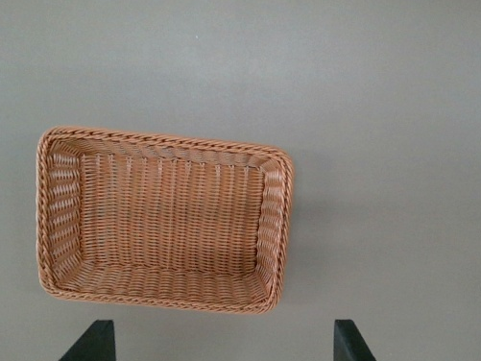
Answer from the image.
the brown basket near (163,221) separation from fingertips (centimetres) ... 41.9
